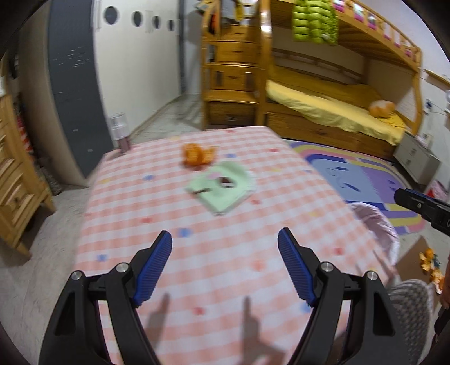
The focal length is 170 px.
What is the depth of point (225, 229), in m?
0.22
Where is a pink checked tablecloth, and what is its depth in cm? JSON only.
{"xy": [225, 269], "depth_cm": 17.6}
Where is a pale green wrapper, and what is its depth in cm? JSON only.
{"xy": [224, 191], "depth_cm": 25.3}
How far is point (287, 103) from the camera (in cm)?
109.8
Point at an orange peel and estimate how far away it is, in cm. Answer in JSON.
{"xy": [198, 154], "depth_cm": 29.1}
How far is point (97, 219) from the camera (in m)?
0.22
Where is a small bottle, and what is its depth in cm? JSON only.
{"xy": [119, 130], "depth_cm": 31.7}
